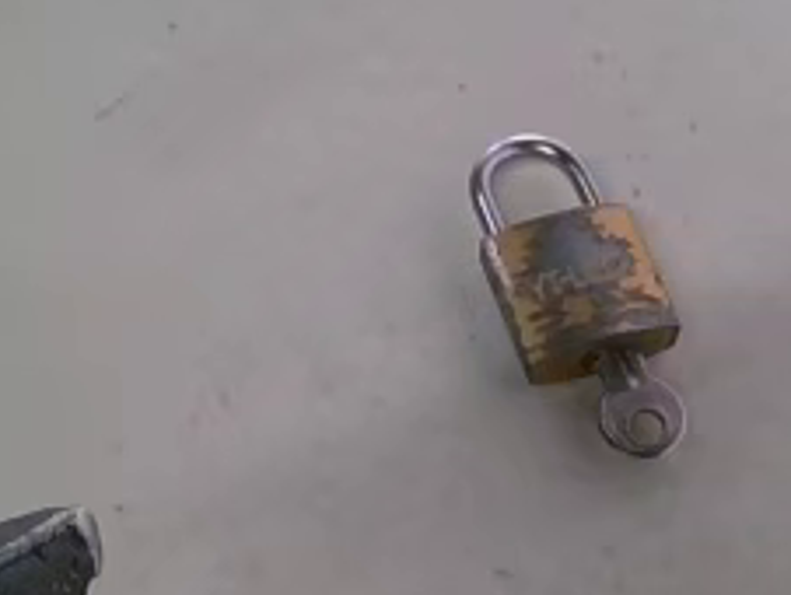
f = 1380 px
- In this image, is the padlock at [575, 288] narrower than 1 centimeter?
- no
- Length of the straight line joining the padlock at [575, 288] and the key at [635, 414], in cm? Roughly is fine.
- ~2 centimeters
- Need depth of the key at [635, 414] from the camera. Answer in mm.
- ~200 millimeters
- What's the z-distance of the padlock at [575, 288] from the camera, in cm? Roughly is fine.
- ~20 centimeters
